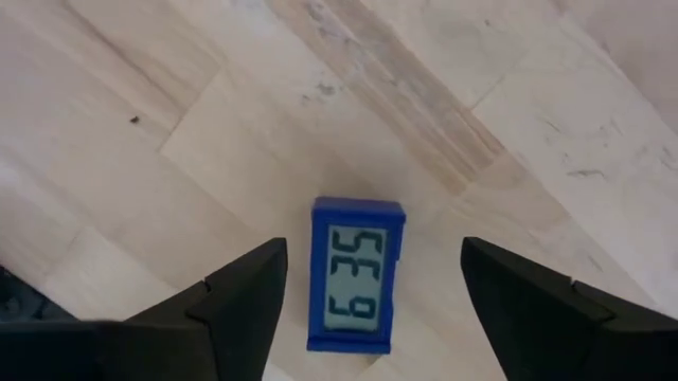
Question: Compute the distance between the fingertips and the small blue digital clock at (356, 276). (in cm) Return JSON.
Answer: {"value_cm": 2.9}

